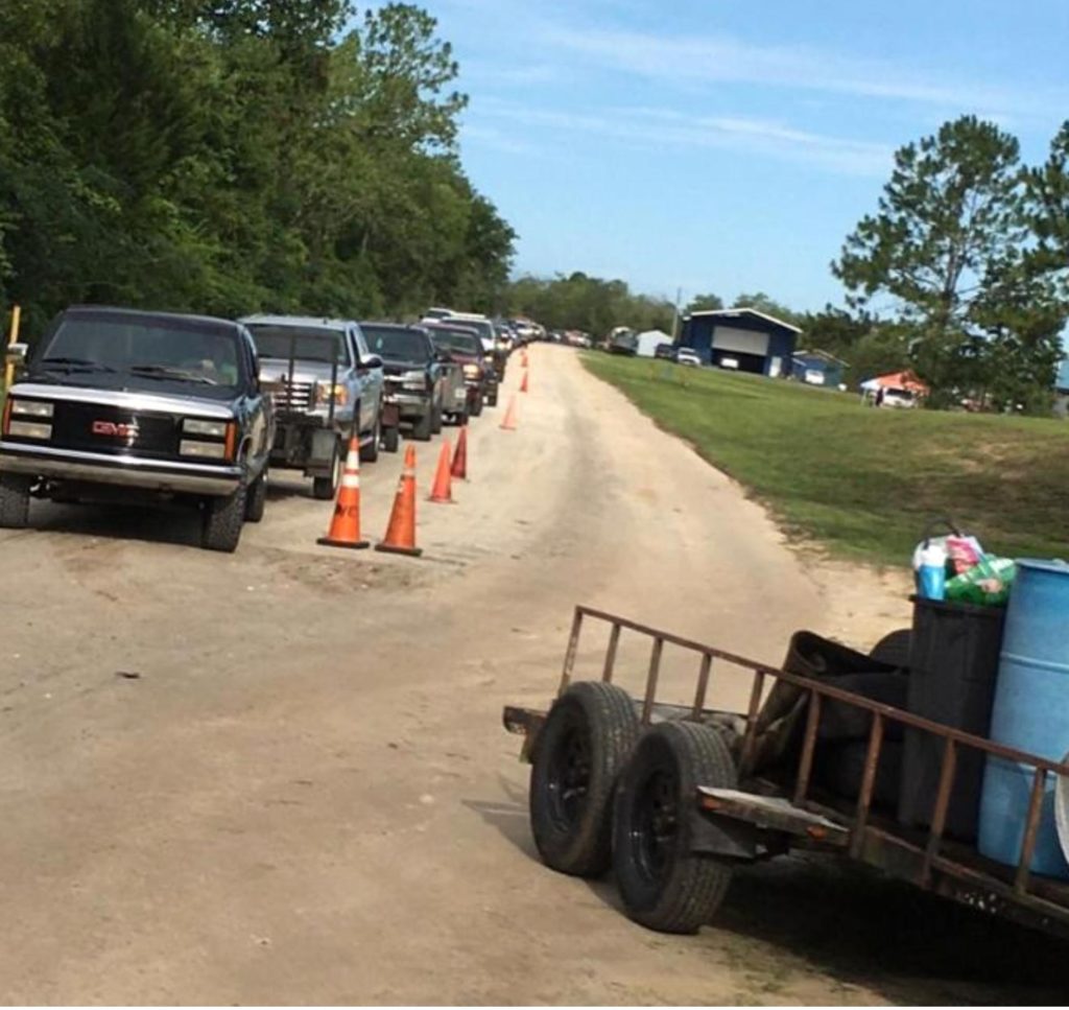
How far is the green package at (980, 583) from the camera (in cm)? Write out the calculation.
Endpoints: (946, 582), (1013, 581)
Real span ≈ 21.9 cm
Span in the image = √((1013 − 946)² + (582 − 581)²) = 67 px
Focal length ≈ 1920 px
Depth = focal length × real span / span in the image = 1920 × 21.9 / 67 = 627.6 cm
